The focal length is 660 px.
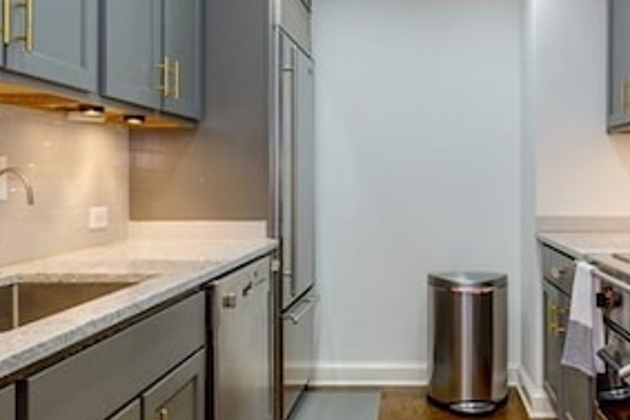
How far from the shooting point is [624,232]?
312cm

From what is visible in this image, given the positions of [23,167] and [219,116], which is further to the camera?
[219,116]

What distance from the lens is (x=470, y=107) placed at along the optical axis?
3720 mm

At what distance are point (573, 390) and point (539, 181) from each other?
1.05 m

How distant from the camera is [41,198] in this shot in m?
2.43

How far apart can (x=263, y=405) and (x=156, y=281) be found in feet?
3.52

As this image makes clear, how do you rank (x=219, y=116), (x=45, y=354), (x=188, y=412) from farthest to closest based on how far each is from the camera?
1. (x=219, y=116)
2. (x=188, y=412)
3. (x=45, y=354)

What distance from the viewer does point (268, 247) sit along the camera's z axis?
2.76 meters

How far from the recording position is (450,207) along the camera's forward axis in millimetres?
3767

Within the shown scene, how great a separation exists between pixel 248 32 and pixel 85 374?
192 centimetres

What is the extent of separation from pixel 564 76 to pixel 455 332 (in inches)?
56.0

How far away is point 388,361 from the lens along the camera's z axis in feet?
12.6

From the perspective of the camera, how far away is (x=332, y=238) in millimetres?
3860

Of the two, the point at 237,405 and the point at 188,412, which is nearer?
the point at 188,412

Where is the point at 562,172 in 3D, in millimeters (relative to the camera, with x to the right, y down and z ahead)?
(1257, -191, 3184)

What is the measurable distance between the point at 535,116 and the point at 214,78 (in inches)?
61.9

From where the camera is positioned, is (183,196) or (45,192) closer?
(45,192)

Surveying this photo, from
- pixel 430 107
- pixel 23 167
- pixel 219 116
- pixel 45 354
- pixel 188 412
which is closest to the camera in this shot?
pixel 45 354

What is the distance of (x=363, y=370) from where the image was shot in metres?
3.85

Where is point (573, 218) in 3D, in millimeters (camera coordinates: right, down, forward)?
(1316, 46, 3191)

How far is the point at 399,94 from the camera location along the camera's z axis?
12.4 feet

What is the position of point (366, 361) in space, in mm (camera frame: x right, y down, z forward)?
(320, 871, 3865)

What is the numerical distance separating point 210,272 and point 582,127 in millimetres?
2075
